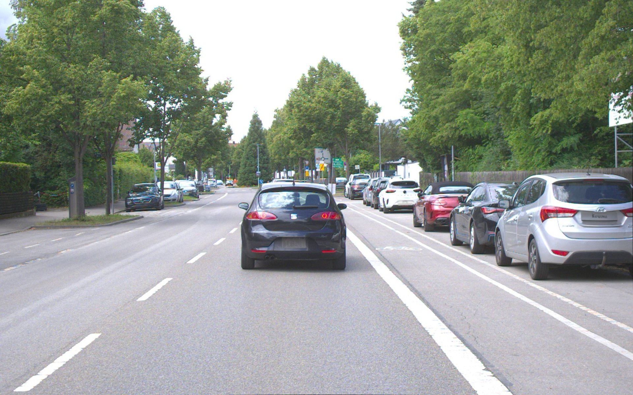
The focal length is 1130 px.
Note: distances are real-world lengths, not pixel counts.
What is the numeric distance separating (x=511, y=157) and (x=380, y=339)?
37.2m

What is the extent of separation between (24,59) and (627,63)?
83.6 ft

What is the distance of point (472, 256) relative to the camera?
21.8 metres

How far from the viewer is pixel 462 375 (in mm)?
8847

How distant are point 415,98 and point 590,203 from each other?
5417 centimetres

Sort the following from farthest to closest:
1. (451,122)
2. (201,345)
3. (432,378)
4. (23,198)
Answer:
(451,122) > (23,198) > (201,345) > (432,378)

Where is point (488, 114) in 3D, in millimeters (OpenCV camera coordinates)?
(8180, -3676, 53035)

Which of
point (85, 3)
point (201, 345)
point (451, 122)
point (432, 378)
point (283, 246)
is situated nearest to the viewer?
point (432, 378)

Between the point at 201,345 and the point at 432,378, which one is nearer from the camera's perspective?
the point at 432,378

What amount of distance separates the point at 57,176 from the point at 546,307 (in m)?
56.1

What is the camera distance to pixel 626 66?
20.8 metres

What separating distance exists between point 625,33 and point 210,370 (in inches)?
602

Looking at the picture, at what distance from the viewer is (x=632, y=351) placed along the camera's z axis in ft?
33.1

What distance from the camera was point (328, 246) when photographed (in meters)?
17.5

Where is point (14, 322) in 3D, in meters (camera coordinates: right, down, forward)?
(-3.26, 1.39, 12.25)

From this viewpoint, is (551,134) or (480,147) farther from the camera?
(480,147)

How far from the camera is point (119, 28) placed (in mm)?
39627

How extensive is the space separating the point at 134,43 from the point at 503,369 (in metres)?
33.6

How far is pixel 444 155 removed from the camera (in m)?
69.5

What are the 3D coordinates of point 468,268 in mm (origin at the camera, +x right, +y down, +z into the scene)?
(2628, 1263, 19260)

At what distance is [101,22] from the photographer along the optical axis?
43210mm

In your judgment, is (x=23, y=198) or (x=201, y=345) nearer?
(x=201, y=345)

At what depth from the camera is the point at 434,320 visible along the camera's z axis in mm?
12139
